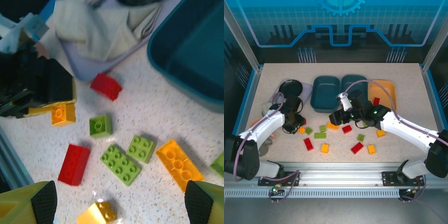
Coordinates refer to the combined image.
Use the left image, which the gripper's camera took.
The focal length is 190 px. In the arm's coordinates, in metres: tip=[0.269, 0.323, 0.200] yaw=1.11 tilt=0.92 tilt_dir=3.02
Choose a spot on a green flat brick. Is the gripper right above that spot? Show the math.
Green flat brick: at (121, 164)
Where the gripper would land: (176, 194)
Gap right in the image ≈ -0.075 m
Gap up in the image ≈ 0.043 m
Image right, in the arm's axes = (cos(yaw), sin(yaw)) = (cos(1.11), sin(1.11)) = (0.445, 0.896)
Image up, in the arm's axes = (-sin(yaw), cos(yaw)) = (-0.896, 0.445)
Move = gap right · image right + gap up · image up = -0.075 · (0.445, 0.896) + 0.043 · (-0.896, 0.445) = (-0.072, -0.048) m
Goal = tip + move = (0.269, 0.323) + (-0.072, -0.048) = (0.197, 0.275) m
Distance to move = √((-0.072)² + (-0.048)²) = 0.087 m
Lined up (within 0.02 m)? 0.087 ≥ 0.02, so no
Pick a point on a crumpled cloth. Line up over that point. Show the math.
Crumpled cloth: at (102, 24)
Where the gripper would land: (176, 194)
Gap right in the image ≈ -0.104 m
Gap up in the image ≈ 0.319 m
Image right, in the arm's axes = (cos(yaw), sin(yaw)) = (cos(1.11), sin(1.11)) = (0.445, 0.896)
Image up, in the arm's axes = (-sin(yaw), cos(yaw)) = (-0.896, 0.445)
Move = gap right · image right + gap up · image up = -0.104 · (0.445, 0.896) + 0.319 · (-0.896, 0.445) = (-0.332, 0.049) m
Goal = tip + move = (0.269, 0.323) + (-0.332, 0.049) = (-0.063, 0.372) m
Distance to move = √((-0.332)² + 0.049²) = 0.336 m
Lined up to begin with (within 0.02 m)? 0.336 ≥ 0.02, so no
